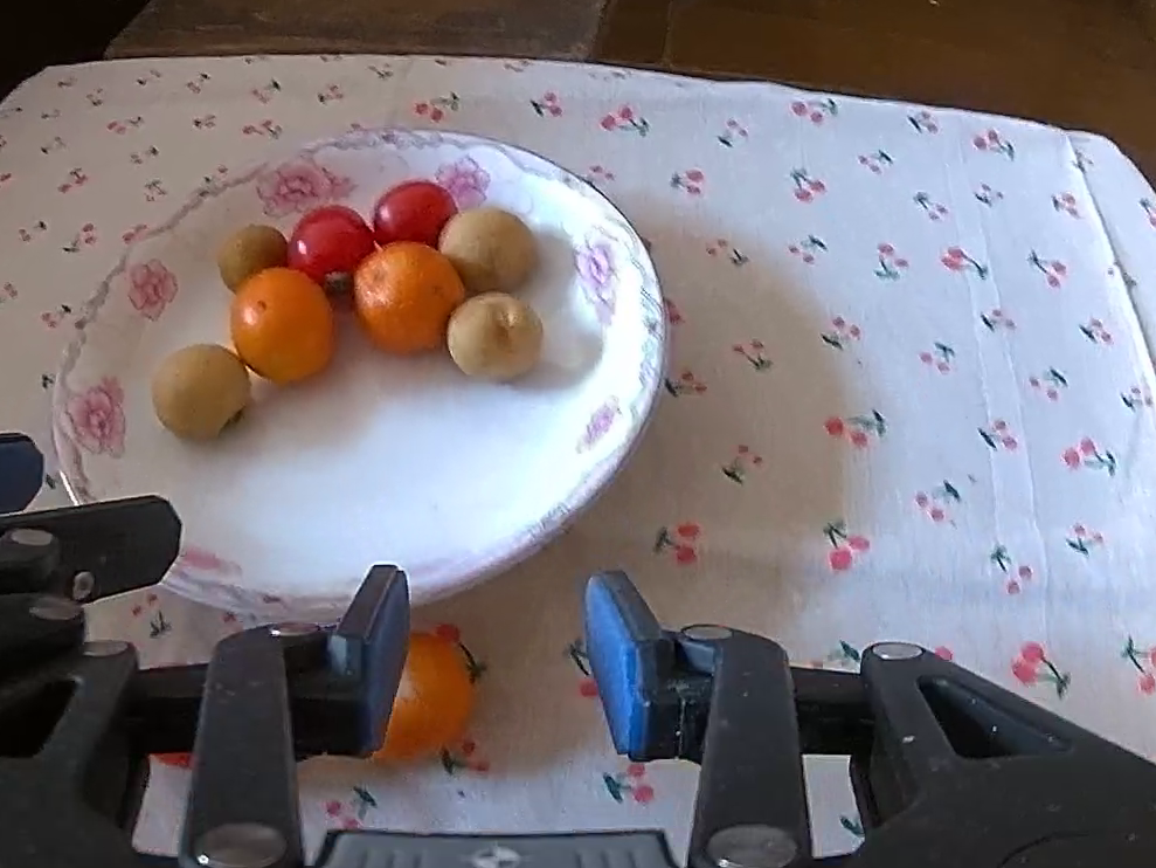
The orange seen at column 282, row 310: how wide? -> 1.3 inches
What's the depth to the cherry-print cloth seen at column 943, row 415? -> 9.8 inches
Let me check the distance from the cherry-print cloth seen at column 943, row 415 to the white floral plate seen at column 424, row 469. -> 6.4 inches
